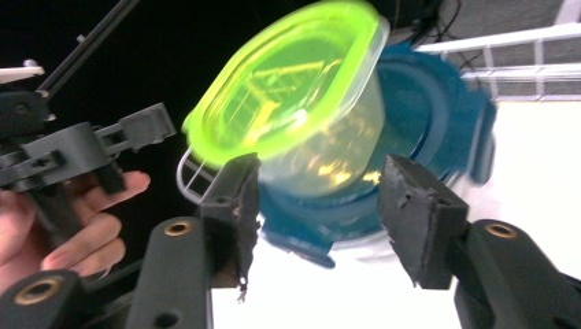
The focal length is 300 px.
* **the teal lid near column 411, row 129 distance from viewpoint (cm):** 16.6
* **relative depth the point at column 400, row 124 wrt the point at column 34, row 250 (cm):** -4.4
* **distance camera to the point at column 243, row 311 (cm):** 48.1
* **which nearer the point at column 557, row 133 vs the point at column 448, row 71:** point at column 448, row 71
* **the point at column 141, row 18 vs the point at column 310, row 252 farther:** point at column 141, row 18
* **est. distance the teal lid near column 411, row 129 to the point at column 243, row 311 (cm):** 43.3
